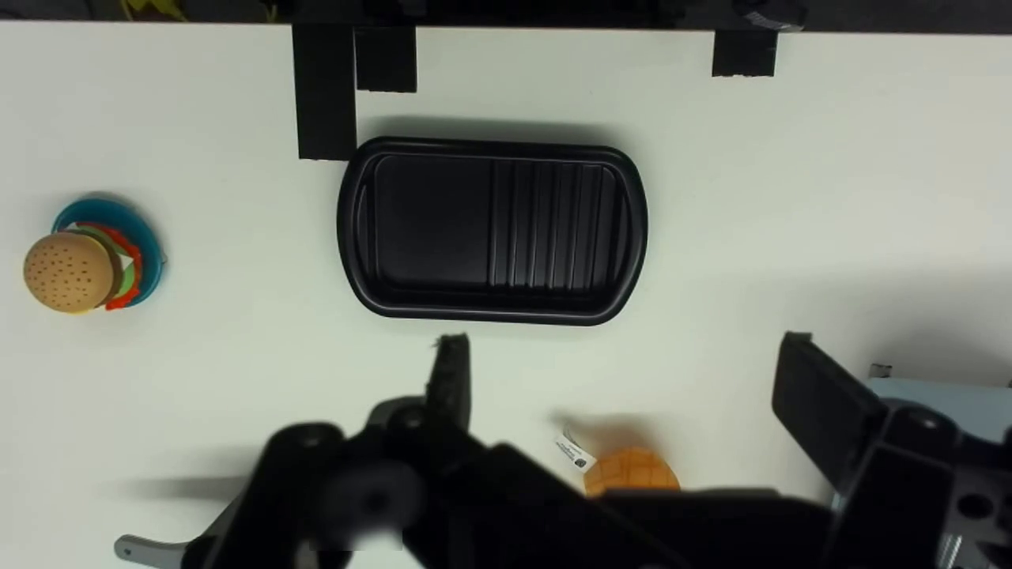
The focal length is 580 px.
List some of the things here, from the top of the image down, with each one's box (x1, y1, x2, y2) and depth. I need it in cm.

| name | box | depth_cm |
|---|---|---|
| black rectangular tray | [337, 138, 648, 326] | 50.7 |
| blue round dish | [51, 198, 163, 307] | 51.2 |
| toy hamburger | [24, 198, 163, 314] | 48.9 |
| orange plush toy | [583, 447, 680, 497] | 50.5 |

